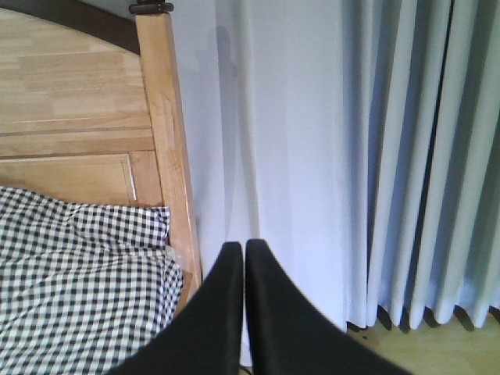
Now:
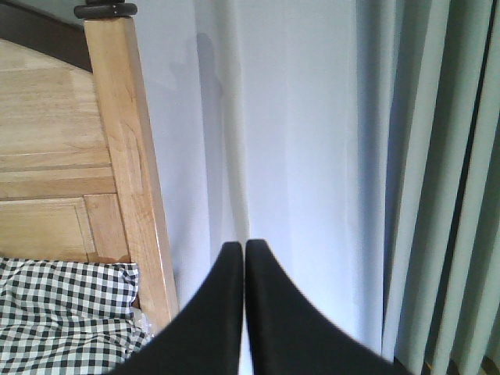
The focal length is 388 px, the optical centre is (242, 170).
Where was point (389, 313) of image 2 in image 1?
[372, 262]
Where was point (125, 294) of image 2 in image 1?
[159, 230]
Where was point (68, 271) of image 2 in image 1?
[115, 212]
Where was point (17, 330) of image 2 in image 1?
[80, 250]
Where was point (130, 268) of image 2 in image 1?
[163, 210]
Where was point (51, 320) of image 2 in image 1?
[103, 247]
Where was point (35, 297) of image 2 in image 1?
[91, 229]
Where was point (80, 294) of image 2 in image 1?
[125, 229]
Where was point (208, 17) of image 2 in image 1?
[227, 13]
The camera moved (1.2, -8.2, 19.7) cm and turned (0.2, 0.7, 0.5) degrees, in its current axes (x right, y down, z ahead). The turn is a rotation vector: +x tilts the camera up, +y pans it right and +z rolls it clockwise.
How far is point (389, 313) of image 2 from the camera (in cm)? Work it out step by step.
Same point in image 1: (372, 262)
Lens distortion: small
With the camera's turn undone = (372, 262) rotated by (-0.2, -0.7, -0.5) degrees = (368, 262)
Parallax in y = 262 − 313 = -51 px
Pixels from centre = 262 − 170 = 92 px
Depth = (focal length × move down − pixels from centre × move ahead) / parallax = (388 × (-8.2) − 92 × 19.7) / (-51) = (-3181.6 − 1812.4) / (-51) = -4994 / (-51) = 97.9 cm
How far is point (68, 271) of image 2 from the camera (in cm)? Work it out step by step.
Same point in image 1: (115, 212)
Lens distortion: small
With the camera's turn undone = (115, 212) rotated by (-0.2, -0.7, -0.5) degrees = (110, 215)
Parallax in y = 215 − 271 = -56 px
Pixels from centre = 215 − 170 = 45 px
Depth = (focal length × move down − pixels from centre × move ahead) / parallax = (388 × (-8.2) − 45 × 19.7) / (-56) = (-3181.6 − 886.5) / (-56) = -4068.1 / (-56) = 72.6 cm
